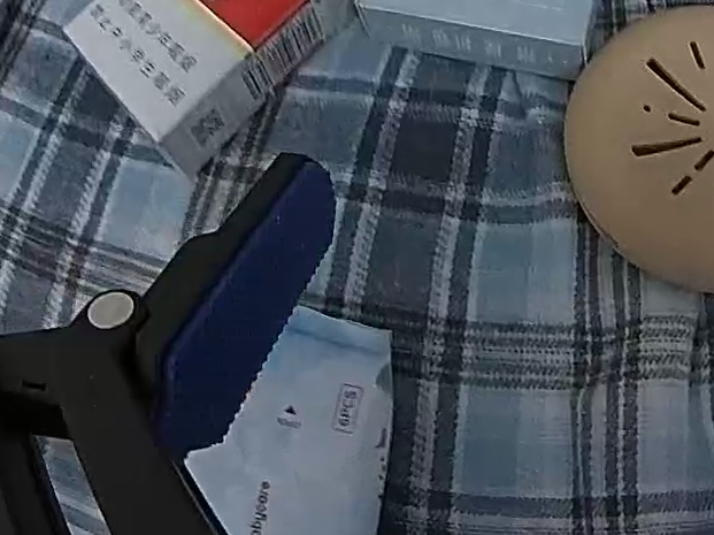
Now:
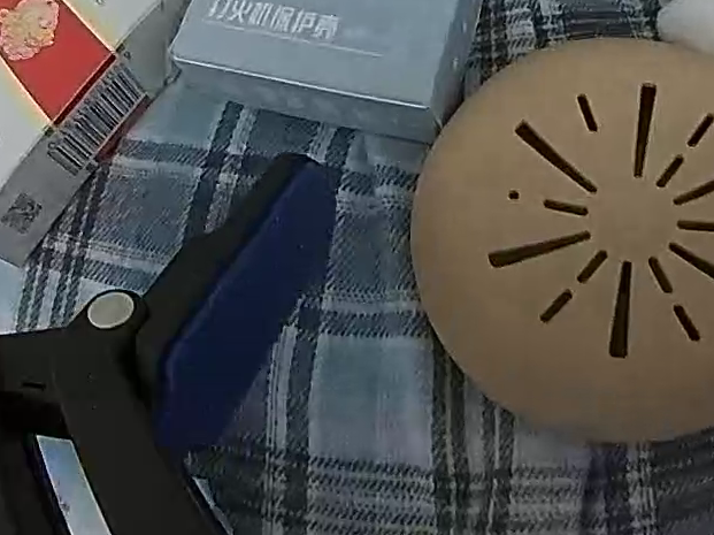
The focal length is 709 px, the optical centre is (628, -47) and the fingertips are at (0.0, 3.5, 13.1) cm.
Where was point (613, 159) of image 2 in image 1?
out of view
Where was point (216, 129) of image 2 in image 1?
[384, 68]
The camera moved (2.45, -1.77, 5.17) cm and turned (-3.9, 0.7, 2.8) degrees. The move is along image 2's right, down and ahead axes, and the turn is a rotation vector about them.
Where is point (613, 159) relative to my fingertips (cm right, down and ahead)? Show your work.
Match in image 1: out of view, so can't triangulate
Estimated depth ≈ 13.0 cm
Right of the camera = (x − centre x) × depth ÷ focal length = (613 − 628) × 13.0 ÷ 709 = -0.3 cm
Down from the camera = (y − centre y) × depth ÷ focal length = (159 − (-47)) × 13.0 ÷ 709 = 3.8 cm
From the fingertips = (right, down, depth) − fingertips = (-0.3, 3.8, 13.0) − (0.0, 3.5, 13.1) = (-0.3, 0.3, -0.1) cm
Between the fingers? yes
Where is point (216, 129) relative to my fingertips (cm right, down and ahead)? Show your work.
Match in image 1: (384, 68)
Lens distortion: too large to triangulate
Estimated depth ≈ 13.8 cm
Right of the camera ≈ -9.4 cm
Down from the camera ≈ 4.0 cm
From the fingertips = (right, down, depth) − fingertips = (-9.4, 4.0, 13.8) − (0.0, 3.5, 13.1) = (-9.4, 0.5, 0.7) cm
Between the fingers? no
